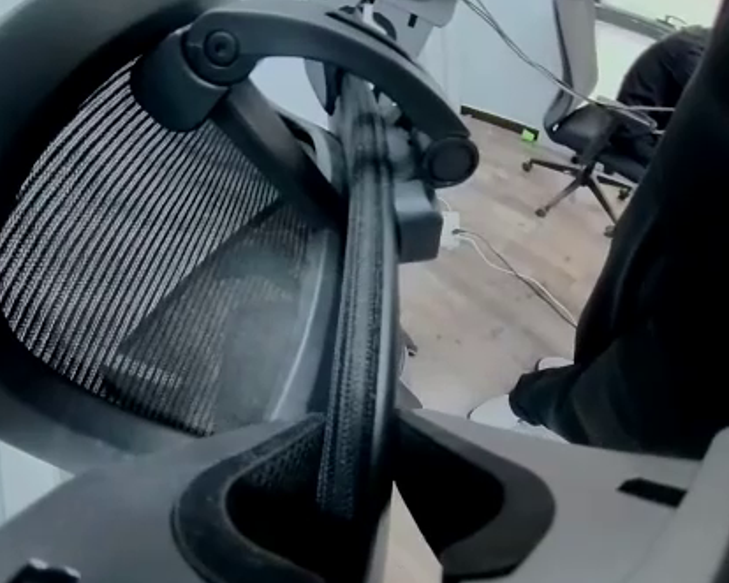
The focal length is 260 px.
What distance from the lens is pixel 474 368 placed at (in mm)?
1055

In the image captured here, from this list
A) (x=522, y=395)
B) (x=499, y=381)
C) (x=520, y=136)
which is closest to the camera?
(x=522, y=395)

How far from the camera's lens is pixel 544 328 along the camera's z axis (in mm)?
1064

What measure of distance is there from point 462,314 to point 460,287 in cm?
14.2

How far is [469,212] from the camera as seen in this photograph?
4.833 ft

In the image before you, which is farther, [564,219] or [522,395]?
[564,219]

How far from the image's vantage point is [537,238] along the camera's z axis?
50.89 inches

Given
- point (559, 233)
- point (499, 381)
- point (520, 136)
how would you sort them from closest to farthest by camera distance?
point (499, 381)
point (559, 233)
point (520, 136)

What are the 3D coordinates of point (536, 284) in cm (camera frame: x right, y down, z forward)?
(83.9, -3.6, 117.1)

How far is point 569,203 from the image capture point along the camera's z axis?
4.459ft

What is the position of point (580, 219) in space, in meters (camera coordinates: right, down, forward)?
(1.272, -0.429, 1.292)

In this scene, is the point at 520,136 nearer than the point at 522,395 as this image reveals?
No

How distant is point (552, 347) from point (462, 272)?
553 millimetres

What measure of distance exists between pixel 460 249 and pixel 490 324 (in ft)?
1.463

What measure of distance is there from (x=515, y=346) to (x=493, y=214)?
0.791 meters

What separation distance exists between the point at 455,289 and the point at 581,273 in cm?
68.5

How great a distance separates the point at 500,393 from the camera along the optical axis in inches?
38.63

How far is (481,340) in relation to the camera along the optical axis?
3.630 ft

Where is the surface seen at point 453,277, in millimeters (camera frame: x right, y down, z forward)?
(444, -71, 1288)

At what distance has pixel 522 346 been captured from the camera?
1.051m

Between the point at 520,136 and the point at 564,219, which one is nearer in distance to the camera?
the point at 564,219

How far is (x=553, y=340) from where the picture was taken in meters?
1.026

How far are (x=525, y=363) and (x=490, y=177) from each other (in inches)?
48.13
